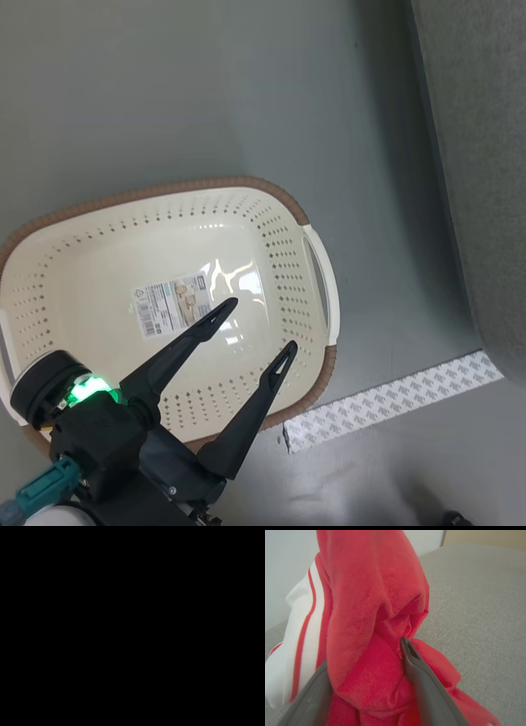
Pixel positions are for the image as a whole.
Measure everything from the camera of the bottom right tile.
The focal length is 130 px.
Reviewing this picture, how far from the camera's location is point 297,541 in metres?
0.313

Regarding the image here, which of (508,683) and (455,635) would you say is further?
(455,635)

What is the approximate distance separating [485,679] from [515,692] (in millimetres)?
35

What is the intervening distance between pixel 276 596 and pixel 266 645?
0.729 ft

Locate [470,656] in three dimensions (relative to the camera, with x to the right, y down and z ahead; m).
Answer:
(0.100, 0.038, 0.188)

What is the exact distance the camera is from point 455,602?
290 mm

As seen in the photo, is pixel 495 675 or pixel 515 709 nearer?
pixel 515 709

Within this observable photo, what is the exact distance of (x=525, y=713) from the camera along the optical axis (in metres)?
0.141

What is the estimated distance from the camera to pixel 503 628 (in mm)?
239

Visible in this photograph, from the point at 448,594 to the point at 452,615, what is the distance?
0.247 ft

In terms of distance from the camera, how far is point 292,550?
0.313 metres

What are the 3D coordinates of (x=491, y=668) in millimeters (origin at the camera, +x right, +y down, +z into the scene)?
(122, 52, 178)

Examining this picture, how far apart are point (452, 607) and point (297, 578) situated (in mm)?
399

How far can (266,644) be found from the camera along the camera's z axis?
0.175 meters

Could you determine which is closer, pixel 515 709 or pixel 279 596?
pixel 515 709

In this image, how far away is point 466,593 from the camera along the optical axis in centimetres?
31.7

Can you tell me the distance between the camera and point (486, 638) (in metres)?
0.219
